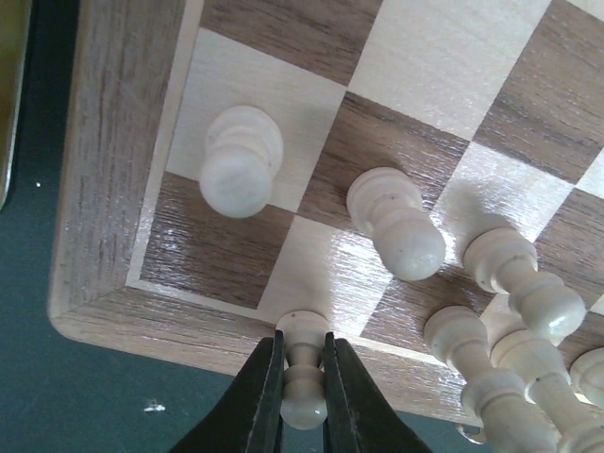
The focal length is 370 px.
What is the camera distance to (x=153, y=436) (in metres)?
0.16

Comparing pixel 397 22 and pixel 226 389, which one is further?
pixel 226 389

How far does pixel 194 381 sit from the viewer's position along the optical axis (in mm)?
143

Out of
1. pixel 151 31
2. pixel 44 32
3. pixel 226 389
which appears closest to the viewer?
pixel 151 31

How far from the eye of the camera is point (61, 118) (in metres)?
0.10

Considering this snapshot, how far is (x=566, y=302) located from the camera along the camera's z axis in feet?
0.23

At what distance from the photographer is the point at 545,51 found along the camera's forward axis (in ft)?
0.24

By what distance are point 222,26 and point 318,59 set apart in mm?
19

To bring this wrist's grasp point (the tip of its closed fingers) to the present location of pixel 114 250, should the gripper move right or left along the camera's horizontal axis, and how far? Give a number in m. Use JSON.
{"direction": "left", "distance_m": 0.046}

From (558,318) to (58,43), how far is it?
0.419 feet

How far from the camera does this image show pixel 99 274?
9.1cm

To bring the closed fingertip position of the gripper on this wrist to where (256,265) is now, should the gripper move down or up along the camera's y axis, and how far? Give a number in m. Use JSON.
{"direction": "up", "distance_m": 0.024}

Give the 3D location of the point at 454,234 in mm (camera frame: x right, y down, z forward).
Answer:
(38, 1, 92)

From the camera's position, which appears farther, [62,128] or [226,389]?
[226,389]

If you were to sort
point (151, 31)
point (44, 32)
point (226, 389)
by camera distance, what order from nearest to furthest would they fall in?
point (151, 31)
point (44, 32)
point (226, 389)

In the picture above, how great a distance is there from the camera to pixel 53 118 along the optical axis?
0.10m

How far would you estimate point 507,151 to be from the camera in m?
0.08

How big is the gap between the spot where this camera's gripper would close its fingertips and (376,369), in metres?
0.03

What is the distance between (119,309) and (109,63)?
6.0 cm

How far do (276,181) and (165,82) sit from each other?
0.03 meters

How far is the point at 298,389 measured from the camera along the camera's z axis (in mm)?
82

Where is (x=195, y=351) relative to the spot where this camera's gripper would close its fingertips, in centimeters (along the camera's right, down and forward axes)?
(-3.1, 0.2, 0.9)

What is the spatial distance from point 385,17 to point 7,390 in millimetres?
178

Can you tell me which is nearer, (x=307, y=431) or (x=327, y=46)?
(x=327, y=46)

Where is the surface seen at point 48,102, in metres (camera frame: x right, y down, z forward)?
(-0.067, -0.033, 0.096)

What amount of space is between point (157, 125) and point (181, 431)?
135mm

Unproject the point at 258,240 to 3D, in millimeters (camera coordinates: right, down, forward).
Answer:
(-11, 3, 90)
